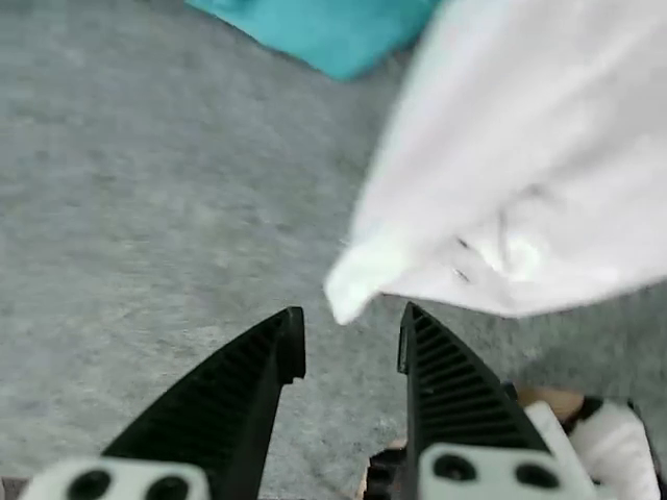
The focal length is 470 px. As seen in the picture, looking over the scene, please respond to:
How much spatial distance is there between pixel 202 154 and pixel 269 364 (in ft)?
0.338

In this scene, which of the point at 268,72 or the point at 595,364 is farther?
the point at 595,364

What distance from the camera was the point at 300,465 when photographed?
0.243 metres

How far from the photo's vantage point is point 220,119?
0.179 metres

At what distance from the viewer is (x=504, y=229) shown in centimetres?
18.7

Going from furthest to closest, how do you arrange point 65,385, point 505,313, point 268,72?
point 65,385 → point 505,313 → point 268,72

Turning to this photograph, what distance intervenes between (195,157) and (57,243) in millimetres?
73

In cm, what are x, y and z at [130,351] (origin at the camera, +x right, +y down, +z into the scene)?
(-8.9, 5.0, 22.3)

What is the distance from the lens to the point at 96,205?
0.195 m

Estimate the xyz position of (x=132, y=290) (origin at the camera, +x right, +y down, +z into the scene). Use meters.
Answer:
(-0.083, 0.020, 0.210)

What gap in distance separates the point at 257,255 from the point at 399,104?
0.273ft

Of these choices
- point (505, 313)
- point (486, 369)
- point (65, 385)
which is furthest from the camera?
point (65, 385)

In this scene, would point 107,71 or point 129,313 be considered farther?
point 129,313

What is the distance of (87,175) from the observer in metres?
0.190

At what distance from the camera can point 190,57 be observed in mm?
170

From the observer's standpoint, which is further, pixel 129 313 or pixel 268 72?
pixel 129 313

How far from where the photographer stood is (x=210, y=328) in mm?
215

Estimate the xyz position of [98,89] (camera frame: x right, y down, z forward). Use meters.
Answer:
(-0.082, -0.058, 0.176)

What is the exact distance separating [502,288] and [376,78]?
0.321ft

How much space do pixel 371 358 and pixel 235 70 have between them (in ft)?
0.443

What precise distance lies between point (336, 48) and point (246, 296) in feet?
0.355

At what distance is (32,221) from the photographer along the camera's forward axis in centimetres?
19.9

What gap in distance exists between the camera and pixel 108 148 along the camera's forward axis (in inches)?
7.29
